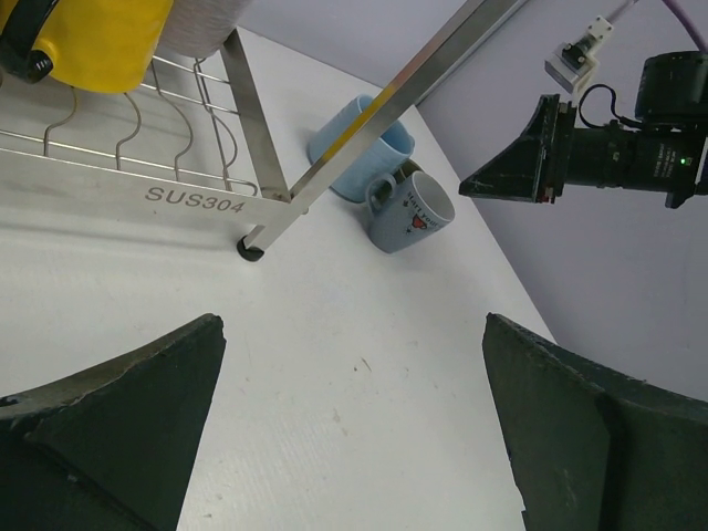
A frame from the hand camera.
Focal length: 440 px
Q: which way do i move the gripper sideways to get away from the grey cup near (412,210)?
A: left
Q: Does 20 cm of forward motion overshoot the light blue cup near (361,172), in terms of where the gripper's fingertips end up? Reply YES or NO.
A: NO
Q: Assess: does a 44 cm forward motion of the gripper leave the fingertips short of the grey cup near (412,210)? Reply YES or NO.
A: NO
